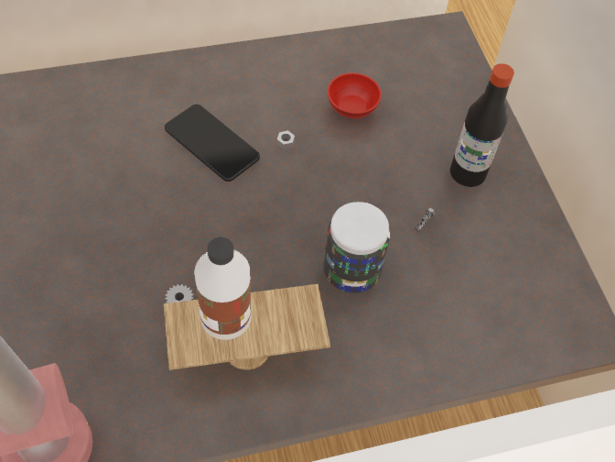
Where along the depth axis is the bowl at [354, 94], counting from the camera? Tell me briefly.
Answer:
Close to 1.40 metres.
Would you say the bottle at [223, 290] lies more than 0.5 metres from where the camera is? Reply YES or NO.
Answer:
YES
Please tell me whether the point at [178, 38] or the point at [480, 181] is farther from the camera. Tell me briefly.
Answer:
The point at [178, 38] lies farther out.
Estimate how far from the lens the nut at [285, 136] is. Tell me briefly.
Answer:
That's 1.33 metres.
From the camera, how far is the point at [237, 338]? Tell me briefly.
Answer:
Depth: 1.06 metres.
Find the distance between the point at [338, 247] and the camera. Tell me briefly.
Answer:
Roughly 1.11 metres from the viewpoint.
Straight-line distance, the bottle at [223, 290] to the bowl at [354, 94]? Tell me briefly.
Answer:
Somewhere around 0.56 metres.
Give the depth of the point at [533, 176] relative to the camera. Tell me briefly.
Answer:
The point at [533, 176] sits about 1.32 metres away.
